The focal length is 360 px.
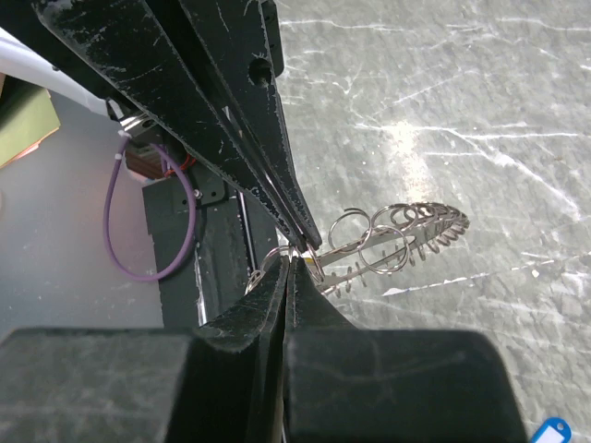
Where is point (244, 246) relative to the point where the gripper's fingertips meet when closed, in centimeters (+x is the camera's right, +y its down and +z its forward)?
(-6.4, 1.4, 28.3)

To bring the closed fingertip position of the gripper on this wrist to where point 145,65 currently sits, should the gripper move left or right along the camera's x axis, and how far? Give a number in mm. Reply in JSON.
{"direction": "left", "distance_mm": 36}

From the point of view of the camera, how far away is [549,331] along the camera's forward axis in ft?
1.137

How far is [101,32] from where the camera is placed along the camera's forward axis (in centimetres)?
8.4

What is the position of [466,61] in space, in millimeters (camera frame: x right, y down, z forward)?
(190, -183, 415)

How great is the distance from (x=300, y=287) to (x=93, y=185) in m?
0.486

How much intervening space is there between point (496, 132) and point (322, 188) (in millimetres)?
199

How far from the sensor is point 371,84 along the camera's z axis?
43.6cm

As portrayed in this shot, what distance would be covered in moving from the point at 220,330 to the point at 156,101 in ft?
0.223

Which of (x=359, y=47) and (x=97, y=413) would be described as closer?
(x=97, y=413)

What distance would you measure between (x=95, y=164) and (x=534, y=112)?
55.0 cm

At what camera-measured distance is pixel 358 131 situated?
42.8 cm

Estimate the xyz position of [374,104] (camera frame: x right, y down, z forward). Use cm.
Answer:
(8.6, -13.6, 43.0)

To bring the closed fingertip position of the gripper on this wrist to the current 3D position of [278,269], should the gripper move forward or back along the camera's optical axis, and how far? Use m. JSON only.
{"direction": "back", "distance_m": 0.024}

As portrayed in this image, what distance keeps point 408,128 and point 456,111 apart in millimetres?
56

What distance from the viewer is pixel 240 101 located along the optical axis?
11.5 cm

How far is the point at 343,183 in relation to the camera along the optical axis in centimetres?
42.1

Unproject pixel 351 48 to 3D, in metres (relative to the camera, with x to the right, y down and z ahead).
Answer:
(0.061, -0.214, 0.451)

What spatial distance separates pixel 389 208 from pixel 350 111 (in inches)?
5.12

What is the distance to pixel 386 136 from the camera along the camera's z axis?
16.51 inches

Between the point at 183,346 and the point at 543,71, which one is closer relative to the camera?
the point at 183,346

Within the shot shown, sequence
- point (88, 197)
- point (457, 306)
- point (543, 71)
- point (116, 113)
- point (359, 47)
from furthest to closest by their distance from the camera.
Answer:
point (88, 197)
point (359, 47)
point (543, 71)
point (457, 306)
point (116, 113)

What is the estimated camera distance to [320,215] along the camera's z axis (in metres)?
0.420

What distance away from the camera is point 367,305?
38.9 centimetres

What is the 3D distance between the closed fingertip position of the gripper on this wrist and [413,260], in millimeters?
264

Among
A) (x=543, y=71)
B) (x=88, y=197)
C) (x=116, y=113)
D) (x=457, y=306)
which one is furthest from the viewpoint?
(x=88, y=197)

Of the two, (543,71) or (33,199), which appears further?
(33,199)
